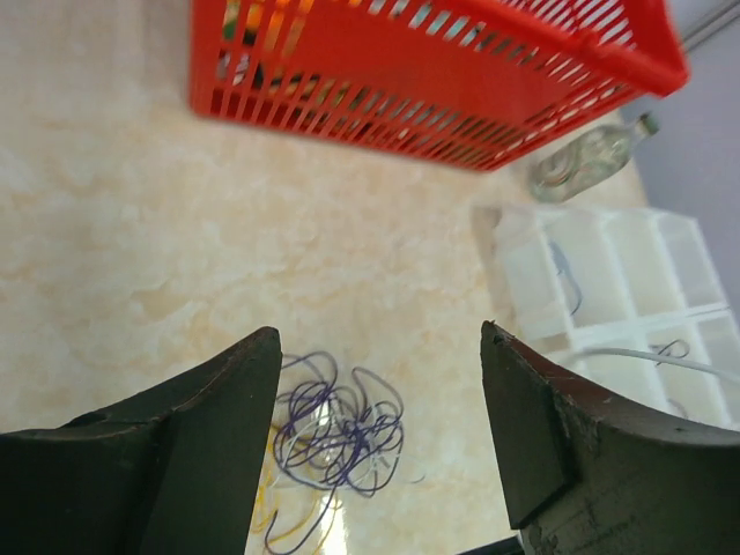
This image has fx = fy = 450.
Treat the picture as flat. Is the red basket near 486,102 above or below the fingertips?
above
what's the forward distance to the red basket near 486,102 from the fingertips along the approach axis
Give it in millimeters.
328 millimeters
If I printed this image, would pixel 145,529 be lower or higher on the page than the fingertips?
lower
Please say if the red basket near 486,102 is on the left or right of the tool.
right
